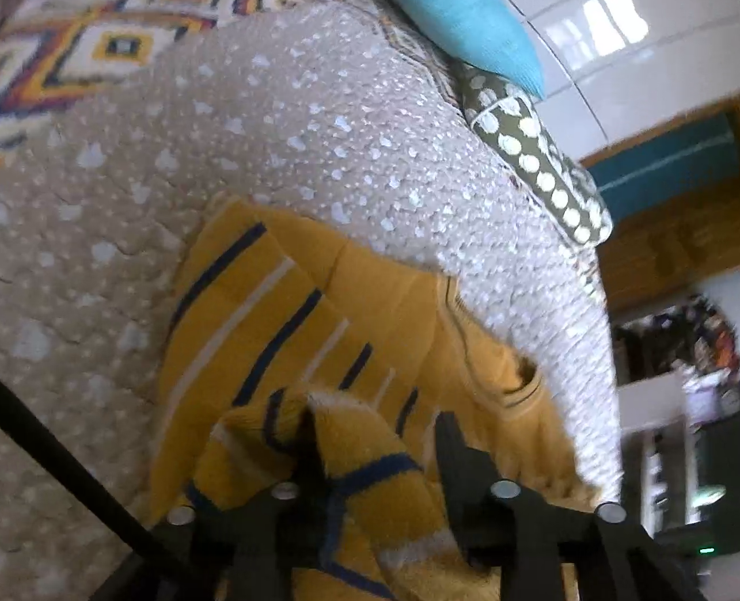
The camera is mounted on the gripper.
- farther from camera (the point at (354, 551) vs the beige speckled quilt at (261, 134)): the beige speckled quilt at (261, 134)
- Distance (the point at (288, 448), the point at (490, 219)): 0.374 m
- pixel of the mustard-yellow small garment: (307, 312)
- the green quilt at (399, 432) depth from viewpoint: not in frame
